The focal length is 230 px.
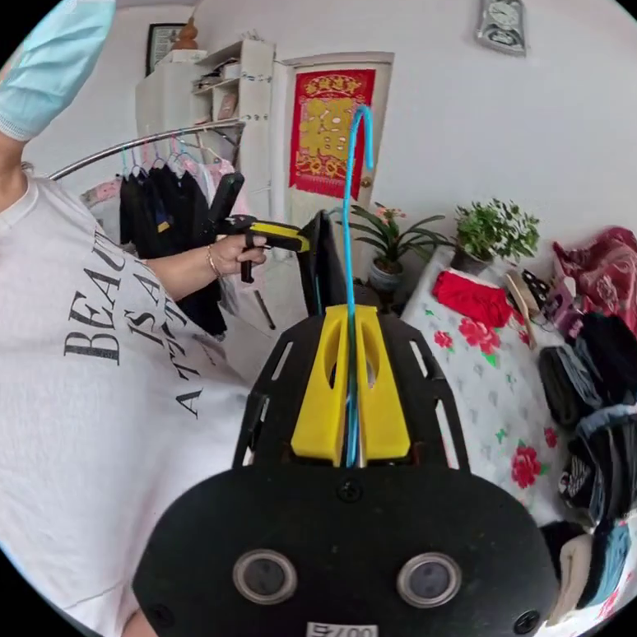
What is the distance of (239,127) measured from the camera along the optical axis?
0.91 meters

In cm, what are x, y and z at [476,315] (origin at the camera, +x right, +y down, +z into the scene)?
(64.4, -0.8, 80.6)

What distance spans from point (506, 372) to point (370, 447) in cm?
88.4

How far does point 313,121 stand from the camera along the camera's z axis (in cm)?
146.5

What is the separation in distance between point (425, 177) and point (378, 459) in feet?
5.18

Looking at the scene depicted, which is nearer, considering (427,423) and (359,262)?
(427,423)

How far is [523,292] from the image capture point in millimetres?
879

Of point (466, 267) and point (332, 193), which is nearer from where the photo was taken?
point (466, 267)

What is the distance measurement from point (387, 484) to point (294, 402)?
1.51 inches

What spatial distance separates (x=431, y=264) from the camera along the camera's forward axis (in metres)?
1.08

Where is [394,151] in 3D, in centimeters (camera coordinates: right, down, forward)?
(46.5, -107.4, 119.7)

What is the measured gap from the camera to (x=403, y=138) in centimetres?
111.4

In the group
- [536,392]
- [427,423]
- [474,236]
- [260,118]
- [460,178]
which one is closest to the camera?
[427,423]

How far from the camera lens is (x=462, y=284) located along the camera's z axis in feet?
2.92

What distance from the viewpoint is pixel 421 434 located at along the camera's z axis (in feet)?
0.19

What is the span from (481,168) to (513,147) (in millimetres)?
239

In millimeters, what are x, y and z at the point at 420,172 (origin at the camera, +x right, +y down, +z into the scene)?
(616, -913, 1179)

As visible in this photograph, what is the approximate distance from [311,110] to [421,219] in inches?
49.71

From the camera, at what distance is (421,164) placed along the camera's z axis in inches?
45.02

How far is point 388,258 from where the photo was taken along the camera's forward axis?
148.8 centimetres

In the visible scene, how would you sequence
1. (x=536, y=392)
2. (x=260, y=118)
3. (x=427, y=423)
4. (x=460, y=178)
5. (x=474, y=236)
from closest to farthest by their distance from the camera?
(x=427, y=423) < (x=536, y=392) < (x=474, y=236) < (x=460, y=178) < (x=260, y=118)

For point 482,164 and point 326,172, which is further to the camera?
point 326,172

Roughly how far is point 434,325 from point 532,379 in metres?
0.45
